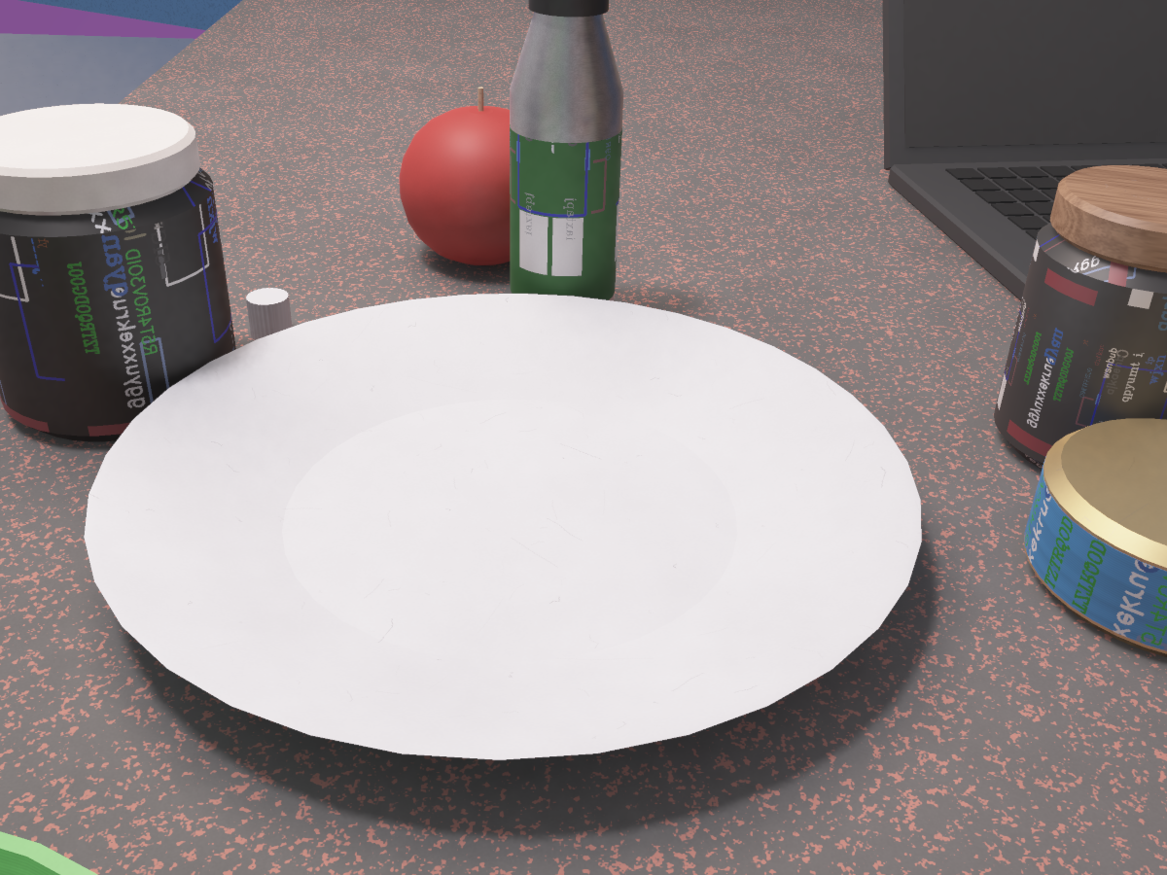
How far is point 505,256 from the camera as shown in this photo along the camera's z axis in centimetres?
53.3

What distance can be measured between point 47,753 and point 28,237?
16.5 cm

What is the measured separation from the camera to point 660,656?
1.017 ft

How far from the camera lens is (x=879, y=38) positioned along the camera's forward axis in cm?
99.9

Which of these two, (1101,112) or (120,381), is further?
(1101,112)

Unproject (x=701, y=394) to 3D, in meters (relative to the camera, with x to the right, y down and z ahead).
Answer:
(0.043, -0.016, 0.428)

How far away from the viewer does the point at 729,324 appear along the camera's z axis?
1.658 feet

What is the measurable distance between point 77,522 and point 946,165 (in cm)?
50.5

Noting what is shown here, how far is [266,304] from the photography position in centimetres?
46.9

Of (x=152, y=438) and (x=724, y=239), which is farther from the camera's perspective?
(x=724, y=239)

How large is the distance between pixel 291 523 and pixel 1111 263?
0.882ft

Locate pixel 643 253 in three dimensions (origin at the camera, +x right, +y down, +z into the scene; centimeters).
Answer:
(2.9, -9.0, 57.2)

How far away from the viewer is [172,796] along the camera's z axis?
0.275 meters

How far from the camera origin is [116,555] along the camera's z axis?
319mm

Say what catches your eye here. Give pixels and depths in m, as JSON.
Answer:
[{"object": "jar", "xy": [104, 265], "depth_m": 0.372}, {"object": "cap", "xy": [268, 311], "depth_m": 0.470}]

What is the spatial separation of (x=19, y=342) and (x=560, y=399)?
0.185 m

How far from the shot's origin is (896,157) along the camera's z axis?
0.664 metres
